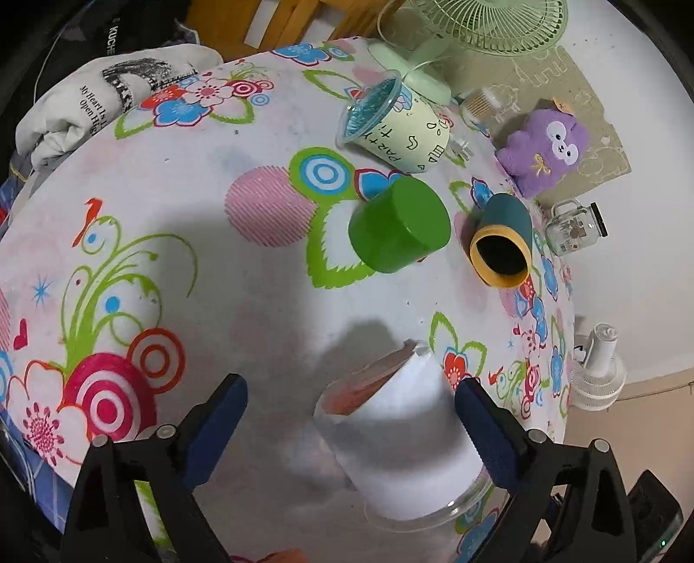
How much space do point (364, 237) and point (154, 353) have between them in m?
0.136

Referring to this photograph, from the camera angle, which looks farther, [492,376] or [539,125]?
[539,125]

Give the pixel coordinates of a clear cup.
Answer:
(399, 437)

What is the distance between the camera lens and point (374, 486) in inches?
4.12

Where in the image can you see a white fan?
(598,372)

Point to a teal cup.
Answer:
(505, 236)

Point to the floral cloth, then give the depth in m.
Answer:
(173,208), 0.119 m

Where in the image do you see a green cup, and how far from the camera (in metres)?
[399,225], 0.140 metres

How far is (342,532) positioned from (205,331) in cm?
14.5

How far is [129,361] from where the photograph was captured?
0.093 m

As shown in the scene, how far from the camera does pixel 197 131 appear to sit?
132mm

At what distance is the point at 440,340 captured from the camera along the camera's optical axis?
195 mm

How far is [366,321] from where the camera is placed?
0.543 feet

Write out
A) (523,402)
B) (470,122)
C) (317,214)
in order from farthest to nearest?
(470,122), (523,402), (317,214)

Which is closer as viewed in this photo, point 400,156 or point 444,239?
point 444,239

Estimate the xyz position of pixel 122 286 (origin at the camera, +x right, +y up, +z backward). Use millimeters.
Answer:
(-114, 8, -98)

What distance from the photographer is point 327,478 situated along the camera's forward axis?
12.8 cm

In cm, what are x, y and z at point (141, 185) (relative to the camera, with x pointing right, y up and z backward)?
(-12.2, 6.8, -10.9)

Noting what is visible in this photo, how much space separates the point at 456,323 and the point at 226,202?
0.192 meters

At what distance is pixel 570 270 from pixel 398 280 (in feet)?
2.107

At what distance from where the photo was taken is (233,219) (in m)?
0.136

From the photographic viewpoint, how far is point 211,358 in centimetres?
11.6

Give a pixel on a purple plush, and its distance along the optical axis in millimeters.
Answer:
[544,147], 326 millimeters
